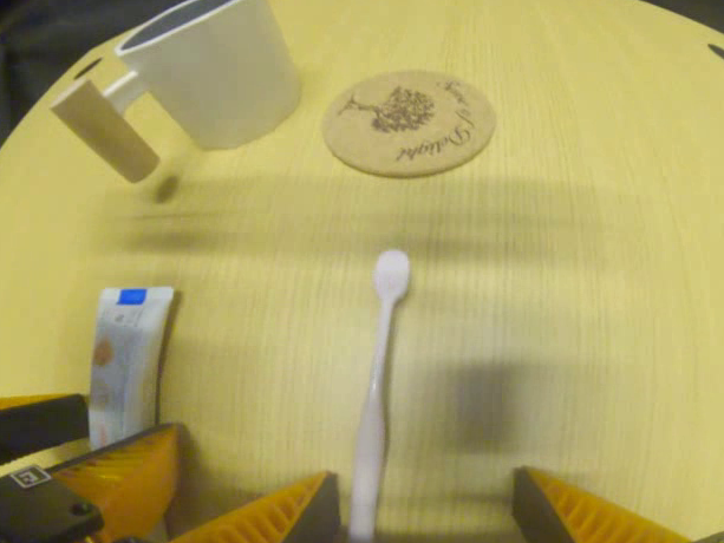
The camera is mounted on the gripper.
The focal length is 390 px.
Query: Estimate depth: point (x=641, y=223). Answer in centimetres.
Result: 17.7 centimetres
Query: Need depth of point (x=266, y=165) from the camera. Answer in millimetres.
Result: 245 millimetres
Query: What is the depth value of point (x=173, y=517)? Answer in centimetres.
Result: 16.7 centimetres
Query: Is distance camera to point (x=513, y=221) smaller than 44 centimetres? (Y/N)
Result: Y
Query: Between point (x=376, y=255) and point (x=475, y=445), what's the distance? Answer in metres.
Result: 0.117 metres
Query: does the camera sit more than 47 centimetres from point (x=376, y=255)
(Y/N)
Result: N
